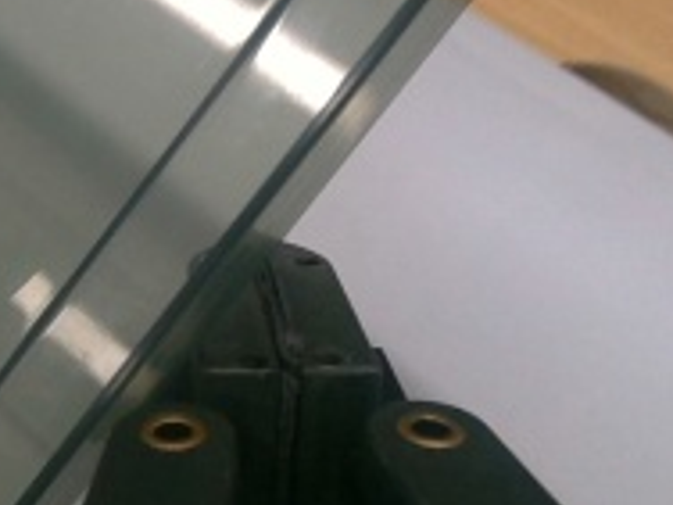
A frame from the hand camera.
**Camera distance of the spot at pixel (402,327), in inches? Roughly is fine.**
5 inches.

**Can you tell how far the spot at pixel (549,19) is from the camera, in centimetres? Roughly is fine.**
22 centimetres.

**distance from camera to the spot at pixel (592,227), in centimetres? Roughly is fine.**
16 centimetres.

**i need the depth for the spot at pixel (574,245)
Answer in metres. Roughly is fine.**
0.16 metres.

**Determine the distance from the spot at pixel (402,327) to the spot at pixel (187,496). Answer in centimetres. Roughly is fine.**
8 centimetres.

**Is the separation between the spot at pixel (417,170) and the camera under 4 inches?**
No.

